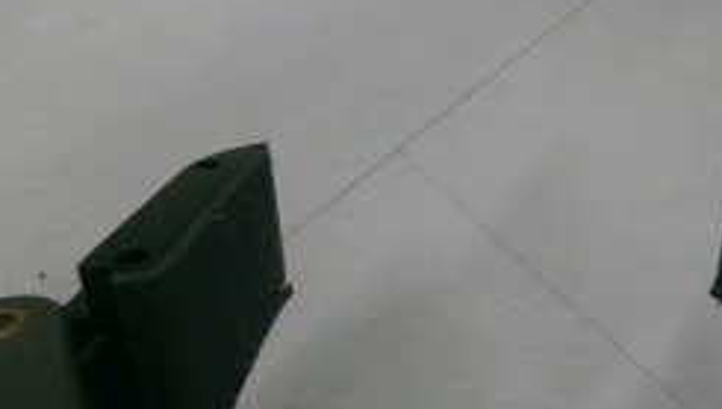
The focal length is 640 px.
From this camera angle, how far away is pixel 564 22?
0.559 ft

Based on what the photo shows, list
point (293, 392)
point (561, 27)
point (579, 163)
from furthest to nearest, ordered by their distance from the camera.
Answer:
point (561, 27), point (579, 163), point (293, 392)

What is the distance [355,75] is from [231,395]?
9.4cm

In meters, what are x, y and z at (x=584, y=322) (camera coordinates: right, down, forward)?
(0.048, 0.025, 0.130)

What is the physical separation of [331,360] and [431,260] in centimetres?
3.0

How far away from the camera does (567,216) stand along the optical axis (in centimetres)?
14.2

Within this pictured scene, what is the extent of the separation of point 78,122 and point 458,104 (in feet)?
0.287

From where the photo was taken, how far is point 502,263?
0.137 meters

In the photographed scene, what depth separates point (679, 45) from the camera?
0.166 metres

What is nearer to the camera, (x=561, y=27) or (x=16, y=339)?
(x=16, y=339)

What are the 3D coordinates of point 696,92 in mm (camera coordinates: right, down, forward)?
(88, -30, 159)

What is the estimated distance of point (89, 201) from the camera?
146 millimetres

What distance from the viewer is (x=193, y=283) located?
81mm

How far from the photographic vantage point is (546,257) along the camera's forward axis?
0.137m

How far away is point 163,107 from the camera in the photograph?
15.8 cm

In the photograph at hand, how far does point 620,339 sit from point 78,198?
120 millimetres

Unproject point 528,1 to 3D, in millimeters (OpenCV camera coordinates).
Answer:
(47, -56, 174)

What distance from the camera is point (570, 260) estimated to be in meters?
0.137

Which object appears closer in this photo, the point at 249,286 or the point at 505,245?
the point at 249,286

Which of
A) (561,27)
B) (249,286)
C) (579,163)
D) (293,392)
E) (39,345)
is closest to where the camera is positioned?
(39,345)

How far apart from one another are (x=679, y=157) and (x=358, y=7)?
0.300 ft

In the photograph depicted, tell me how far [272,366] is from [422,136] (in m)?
0.063

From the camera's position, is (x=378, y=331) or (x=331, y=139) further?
(x=331, y=139)
